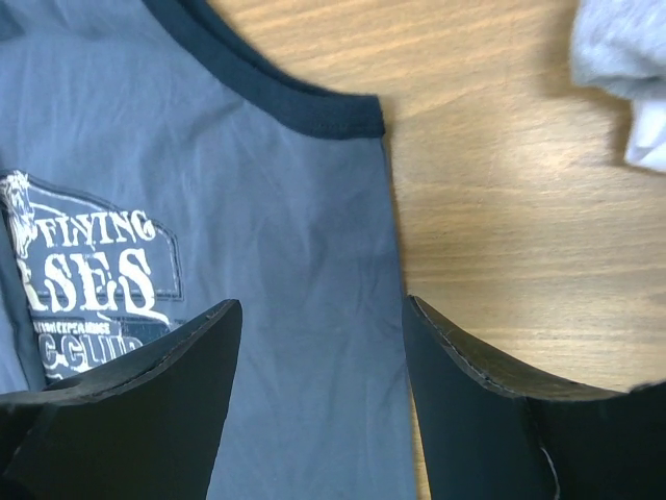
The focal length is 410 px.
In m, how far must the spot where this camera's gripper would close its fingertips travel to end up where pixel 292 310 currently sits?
0.074

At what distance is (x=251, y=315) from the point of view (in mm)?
229

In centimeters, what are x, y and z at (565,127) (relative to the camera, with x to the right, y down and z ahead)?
(9.2, -5.0, 16.3)

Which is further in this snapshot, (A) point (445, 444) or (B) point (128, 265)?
(B) point (128, 265)

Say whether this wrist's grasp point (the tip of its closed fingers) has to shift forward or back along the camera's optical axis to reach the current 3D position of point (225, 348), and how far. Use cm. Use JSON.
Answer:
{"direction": "back", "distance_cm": 2.3}

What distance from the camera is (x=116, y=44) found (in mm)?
221

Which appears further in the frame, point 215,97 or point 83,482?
point 215,97

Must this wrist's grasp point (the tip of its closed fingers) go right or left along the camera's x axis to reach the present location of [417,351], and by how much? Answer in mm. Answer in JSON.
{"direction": "right", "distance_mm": 30}

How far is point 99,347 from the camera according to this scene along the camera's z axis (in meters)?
0.273

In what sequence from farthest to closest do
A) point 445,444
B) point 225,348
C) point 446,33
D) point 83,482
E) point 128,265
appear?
point 128,265, point 446,33, point 225,348, point 445,444, point 83,482

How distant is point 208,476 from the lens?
0.363 feet

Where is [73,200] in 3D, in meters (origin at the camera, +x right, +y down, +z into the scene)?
(-0.163, -0.033, 0.254)

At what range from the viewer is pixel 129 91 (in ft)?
0.737

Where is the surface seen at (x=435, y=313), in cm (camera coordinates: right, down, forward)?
(3.0, 1.8, 12.3)

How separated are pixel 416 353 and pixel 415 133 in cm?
10.2

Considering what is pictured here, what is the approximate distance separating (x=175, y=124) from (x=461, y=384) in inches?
7.94

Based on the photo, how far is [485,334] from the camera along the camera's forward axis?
191 millimetres

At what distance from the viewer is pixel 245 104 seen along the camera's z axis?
20.4 centimetres

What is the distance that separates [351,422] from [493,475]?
16.7 centimetres

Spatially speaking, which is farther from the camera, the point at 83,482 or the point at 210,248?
the point at 210,248

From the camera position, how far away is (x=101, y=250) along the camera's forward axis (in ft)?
0.836

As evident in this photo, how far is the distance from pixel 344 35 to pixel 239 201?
9.5 centimetres

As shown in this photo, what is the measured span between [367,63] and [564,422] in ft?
0.563

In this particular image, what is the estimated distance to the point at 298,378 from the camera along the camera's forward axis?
228mm

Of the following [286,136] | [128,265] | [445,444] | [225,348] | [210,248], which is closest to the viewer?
[445,444]

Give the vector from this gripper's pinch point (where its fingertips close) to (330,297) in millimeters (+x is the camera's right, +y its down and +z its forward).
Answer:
(3, 4, 63)

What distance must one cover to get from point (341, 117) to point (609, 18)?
0.344ft
